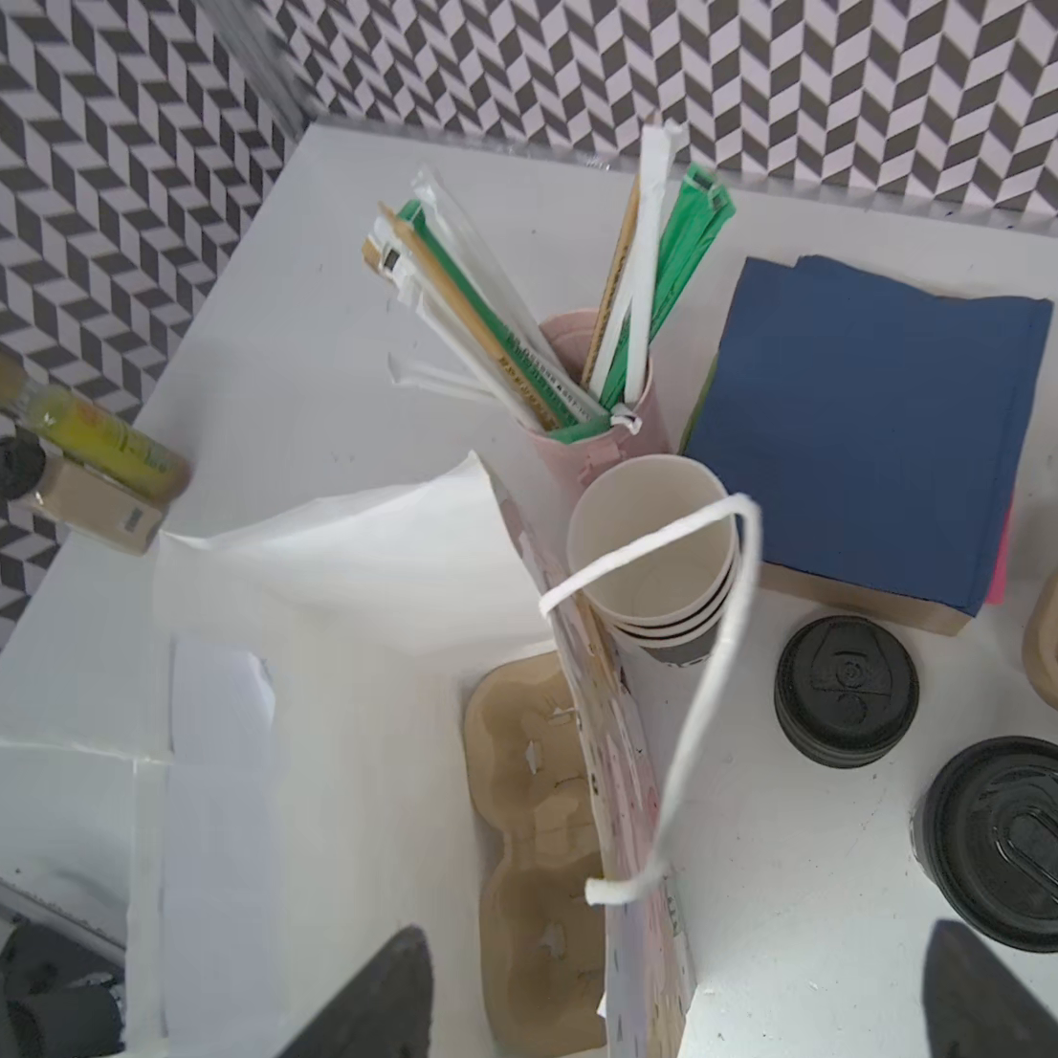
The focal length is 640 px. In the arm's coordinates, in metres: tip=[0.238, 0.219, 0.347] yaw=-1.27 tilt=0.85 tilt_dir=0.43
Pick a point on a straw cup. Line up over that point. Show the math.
Straw cup: pixel (595, 338)
Spot straight below the gripper: (707, 883)
Offset right in the picture ≈ -0.055 m
Offset up in the picture ≈ 0.295 m
Picture right, in the arm's axes = (cos(yaw), sin(yaw)) = (cos(-1.27), sin(-1.27)) = (0.296, -0.955)
Picture up, in the arm's axes = (-sin(yaw), cos(yaw)) = (0.955, 0.296)
Move = offset right × picture right + offset up × picture up = -0.055 × (0.296, -0.955) + 0.295 × (0.955, 0.296) = (0.265, 0.140) m
Goal = tip + move = (0.238, 0.219) + (0.265, 0.140) = (0.503, 0.359) m
Distance to move = √(0.265² + 0.140²) = 0.300 m
Already lined up (within 0.02 m)? 0.300 ≥ 0.02, so no
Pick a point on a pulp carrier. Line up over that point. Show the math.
Pulp carrier: pixel (535, 844)
Spot straight below the gripper: (707, 883)
Offset right in the picture ≈ -0.104 m
Offset up in the picture ≈ 0.020 m
Picture right, in the arm's axes = (cos(yaw), sin(yaw)) = (cos(-1.27), sin(-1.27)) = (0.296, -0.955)
Picture up, in the arm's axes = (-sin(yaw), cos(yaw)) = (0.955, 0.296)
Move = offset right × picture right + offset up × picture up = -0.104 × (0.296, -0.955) + 0.020 × (0.955, 0.296) = (-0.012, 0.105) m
Goal = tip + move = (0.238, 0.219) + (-0.012, 0.105) = (0.226, 0.324) m
Distance to move = √((-0.012)² + 0.105²) = 0.106 m
Already lined up (within 0.02 m)? 0.106 ≥ 0.02, so no
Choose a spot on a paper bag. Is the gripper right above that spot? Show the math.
Paper bag: pixel (328, 598)
Spot straight below the gripper: (707, 883)
Offset right in the picture ≈ -0.151 m
Offset up in the picture ≈ 0.107 m
Picture right, in the arm's axes = (cos(yaw), sin(yaw)) = (cos(-1.27), sin(-1.27)) = (0.296, -0.955)
Picture up, in the arm's axes = (-sin(yaw), cos(yaw)) = (0.955, 0.296)
Move = offset right × picture right + offset up × picture up = -0.151 × (0.296, -0.955) + 0.107 × (0.955, 0.296) = (0.057, 0.176) m
Goal = tip + move = (0.238, 0.219) + (0.057, 0.176) = (0.295, 0.395) m
Distance to move = √(0.057² + 0.176²) = 0.185 m
Lined up (within 0.02 m)? 0.185 ≥ 0.02, so no
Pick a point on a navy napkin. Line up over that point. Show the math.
Navy napkin: pixel (869, 429)
Spot straight below the gripper: (707, 883)
Offset right in the picture ≈ 0.118 m
Offset up in the picture ≈ 0.263 m
Picture right, in the arm's axes = (cos(yaw), sin(yaw)) = (cos(-1.27), sin(-1.27)) = (0.296, -0.955)
Picture up, in the arm's axes = (-sin(yaw), cos(yaw)) = (0.955, 0.296)
Move = offset right × picture right + offset up × picture up = 0.118 × (0.296, -0.955) + 0.263 × (0.955, 0.296) = (0.286, -0.035) m
Goal = tip + move = (0.238, 0.219) + (0.286, -0.035) = (0.524, 0.184) m
Distance to move = √(0.286² + (-0.035)²) = 0.288 m
Already lined up (within 0.02 m)? 0.288 ≥ 0.02, so no
